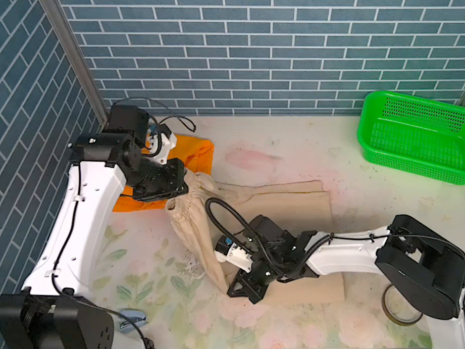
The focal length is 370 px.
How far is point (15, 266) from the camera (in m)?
0.83
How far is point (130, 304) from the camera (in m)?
0.86
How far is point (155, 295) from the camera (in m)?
0.87
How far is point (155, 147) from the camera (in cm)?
69.2
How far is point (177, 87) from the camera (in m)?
1.21
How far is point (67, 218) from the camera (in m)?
0.46
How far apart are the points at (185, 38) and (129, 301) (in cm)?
70.7
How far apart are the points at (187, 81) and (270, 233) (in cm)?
64.5
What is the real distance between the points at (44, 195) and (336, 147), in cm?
82.3
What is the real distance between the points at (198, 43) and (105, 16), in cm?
25.3
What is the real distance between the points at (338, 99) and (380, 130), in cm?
17.0
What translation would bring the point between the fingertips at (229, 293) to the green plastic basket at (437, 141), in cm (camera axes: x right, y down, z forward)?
62.8, -35.9, 32.4
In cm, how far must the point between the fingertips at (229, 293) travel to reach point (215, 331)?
8.3
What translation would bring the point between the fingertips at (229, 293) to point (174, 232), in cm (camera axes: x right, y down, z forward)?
-10.2, -16.3, -9.6
